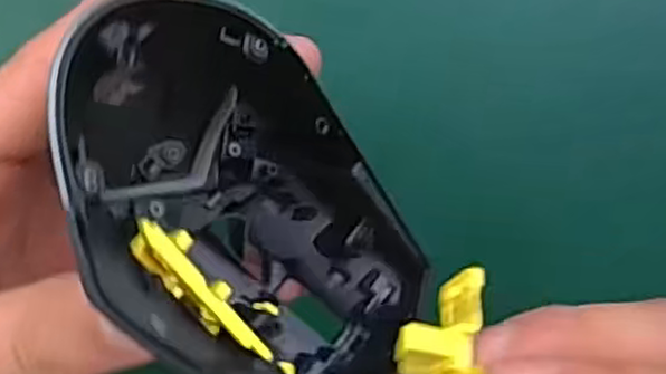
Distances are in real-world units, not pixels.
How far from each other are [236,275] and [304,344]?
0.027 metres

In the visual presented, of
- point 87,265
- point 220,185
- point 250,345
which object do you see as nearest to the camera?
point 87,265

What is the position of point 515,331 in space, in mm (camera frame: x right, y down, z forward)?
(44, 34, 203)

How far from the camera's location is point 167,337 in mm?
184

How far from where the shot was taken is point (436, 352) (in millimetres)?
194

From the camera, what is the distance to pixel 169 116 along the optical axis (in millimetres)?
222

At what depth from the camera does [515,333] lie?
203 millimetres

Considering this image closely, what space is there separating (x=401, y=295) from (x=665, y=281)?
170mm

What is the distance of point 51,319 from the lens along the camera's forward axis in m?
0.193

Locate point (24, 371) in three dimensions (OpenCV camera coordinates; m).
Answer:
(-0.071, 0.042, 0.190)

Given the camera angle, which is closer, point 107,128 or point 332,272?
point 107,128

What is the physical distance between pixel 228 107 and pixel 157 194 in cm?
3.1

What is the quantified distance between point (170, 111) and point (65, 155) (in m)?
0.053

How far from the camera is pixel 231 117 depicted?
222 mm

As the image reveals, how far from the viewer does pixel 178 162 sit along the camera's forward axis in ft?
0.733

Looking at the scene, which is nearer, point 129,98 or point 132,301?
point 132,301

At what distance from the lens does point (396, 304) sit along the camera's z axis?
0.237m

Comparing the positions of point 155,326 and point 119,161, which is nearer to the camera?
point 155,326

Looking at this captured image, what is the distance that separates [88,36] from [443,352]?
4.17 inches

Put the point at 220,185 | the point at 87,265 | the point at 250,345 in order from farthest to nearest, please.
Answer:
the point at 220,185 > the point at 250,345 > the point at 87,265

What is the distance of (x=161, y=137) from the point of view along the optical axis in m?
0.221

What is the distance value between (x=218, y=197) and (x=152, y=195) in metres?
0.019

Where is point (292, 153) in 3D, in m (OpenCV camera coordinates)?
(-0.012, -0.010, 0.238)
